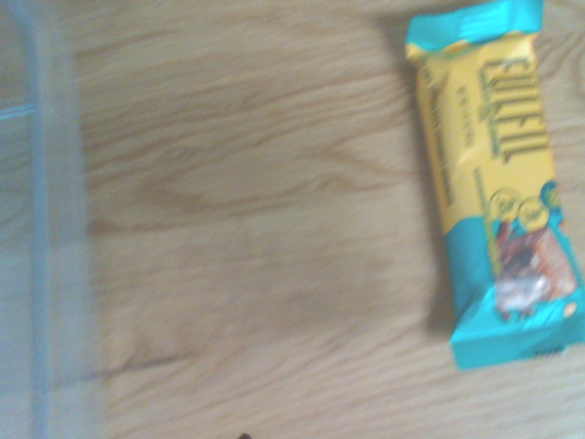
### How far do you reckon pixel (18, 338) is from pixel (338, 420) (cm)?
17.5 centimetres

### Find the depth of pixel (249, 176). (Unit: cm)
30.6 centimetres

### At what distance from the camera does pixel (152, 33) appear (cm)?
32.1 centimetres

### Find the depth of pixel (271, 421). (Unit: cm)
28.6 centimetres

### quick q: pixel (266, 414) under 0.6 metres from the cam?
Yes

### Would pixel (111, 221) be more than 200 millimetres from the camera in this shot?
Yes

